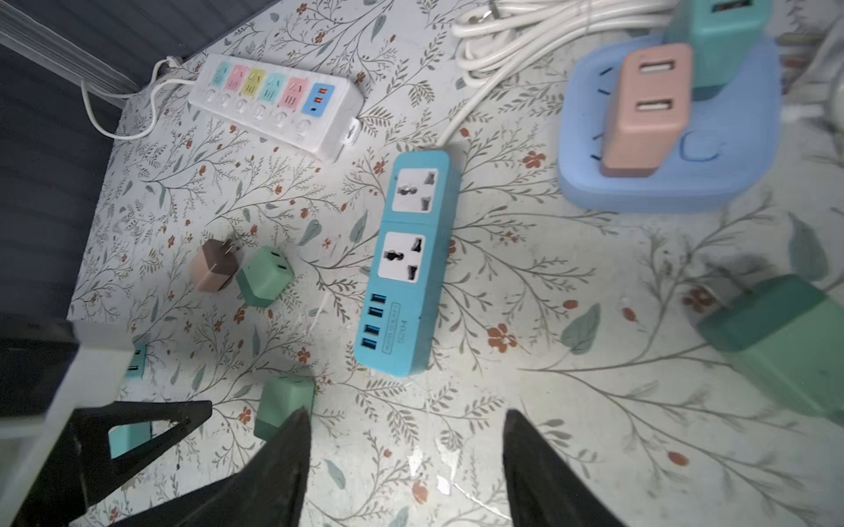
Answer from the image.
Q: Set the gripper width for the blue power strip @ (x=394, y=337): how wide is it? Report lengths in millimeters.
A: 54mm
Q: longest dimension the blue power strip @ (x=394, y=337)
Report lengths in millimeters.
A: 157mm
Q: Which of these is closer to the viewer: the pink USB charger @ (x=649, y=110) or the blue power strip @ (x=394, y=337)?
A: the pink USB charger
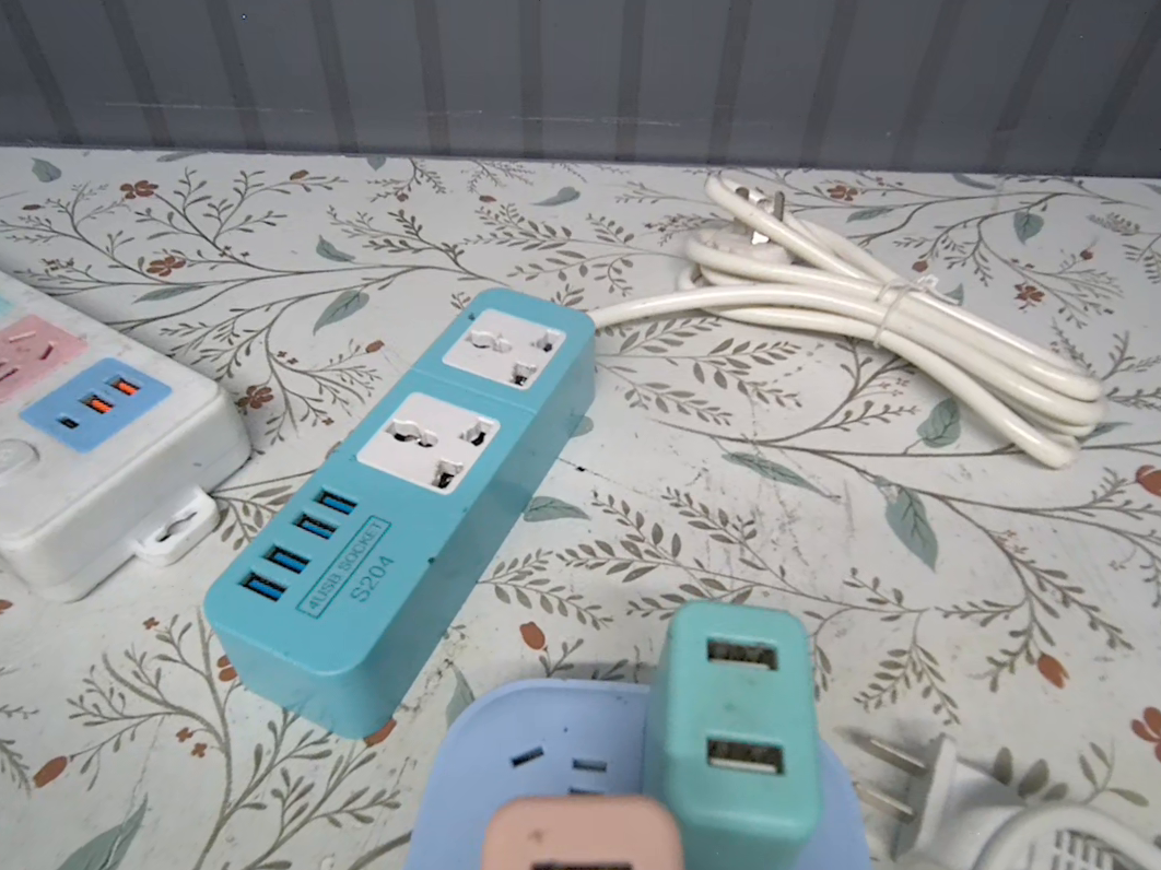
Q: Set the gripper width for the teal power strip @ (x=336, y=599): how wide is it? Report lengths in millimeters.
A: 55mm
Q: longest dimension the teal power strip @ (x=336, y=599)
Report lengths in millimeters.
A: 158mm
Q: Which of these is closer to the viewer: the teal power strip @ (x=336, y=599) or the teal plug @ (x=729, y=717)?
A: the teal plug
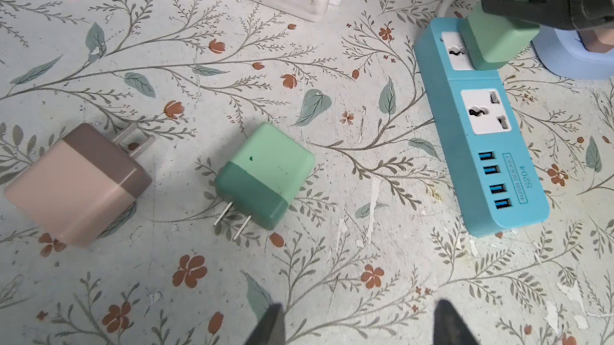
Q: Which of these is closer to the viewer: the teal power strip @ (x=503, y=202) or the pink-and-brown adapter @ (x=77, y=189)?
A: the pink-and-brown adapter
